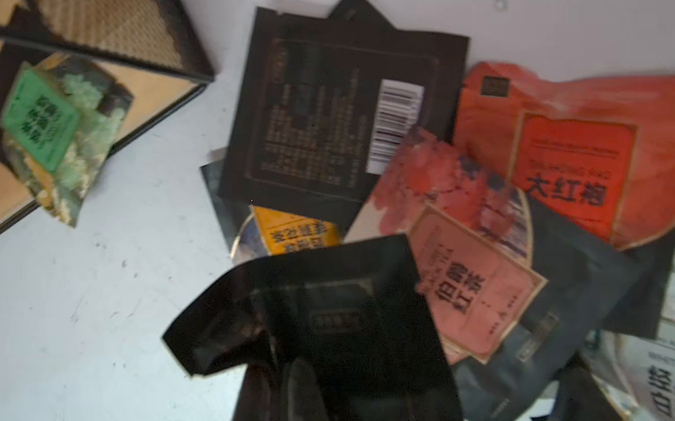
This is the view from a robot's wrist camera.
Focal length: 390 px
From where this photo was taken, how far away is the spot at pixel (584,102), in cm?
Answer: I'd estimate 15 cm.
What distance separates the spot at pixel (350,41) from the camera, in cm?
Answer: I'd estimate 16 cm.
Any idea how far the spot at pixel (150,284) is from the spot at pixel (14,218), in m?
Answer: Roughly 0.10 m.
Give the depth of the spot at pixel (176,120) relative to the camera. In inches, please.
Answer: Estimated at 8 in.
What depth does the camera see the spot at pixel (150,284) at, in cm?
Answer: That's 21 cm.
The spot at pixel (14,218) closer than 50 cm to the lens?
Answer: yes
